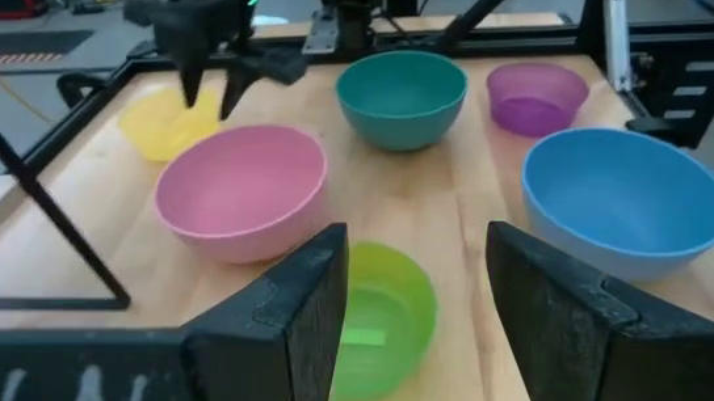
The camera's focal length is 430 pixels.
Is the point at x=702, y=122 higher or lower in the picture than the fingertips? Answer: Higher.
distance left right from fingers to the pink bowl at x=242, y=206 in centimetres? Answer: 14.7 cm left.
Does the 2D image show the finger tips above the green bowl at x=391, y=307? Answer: Yes.
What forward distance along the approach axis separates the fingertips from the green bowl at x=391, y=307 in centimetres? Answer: ~18.2 cm.
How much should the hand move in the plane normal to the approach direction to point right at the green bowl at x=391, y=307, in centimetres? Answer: 0.3 cm left and 15.7 cm down.
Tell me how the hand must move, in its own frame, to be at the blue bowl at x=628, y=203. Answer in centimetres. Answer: 21.2 cm right, 10.0 cm down and 25.4 cm forward.
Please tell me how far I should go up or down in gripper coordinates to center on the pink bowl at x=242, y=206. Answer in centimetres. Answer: 11.5 cm down.
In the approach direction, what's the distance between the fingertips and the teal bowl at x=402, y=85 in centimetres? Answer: ~44.2 cm.
